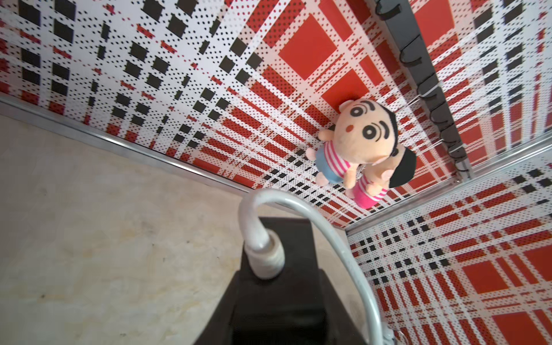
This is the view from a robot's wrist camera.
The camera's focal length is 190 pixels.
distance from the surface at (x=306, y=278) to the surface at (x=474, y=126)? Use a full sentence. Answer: The Euclidean distance from the surface at (x=306, y=278) to the surface at (x=474, y=126) measures 646 millimetres.
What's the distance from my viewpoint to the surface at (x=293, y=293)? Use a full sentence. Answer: Along the camera's viewing axis, the surface at (x=293, y=293) is 67 millimetres out.
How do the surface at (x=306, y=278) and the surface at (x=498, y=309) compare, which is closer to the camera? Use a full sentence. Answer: Weighing the surface at (x=306, y=278) against the surface at (x=498, y=309) for camera distance, the nearer is the surface at (x=306, y=278).
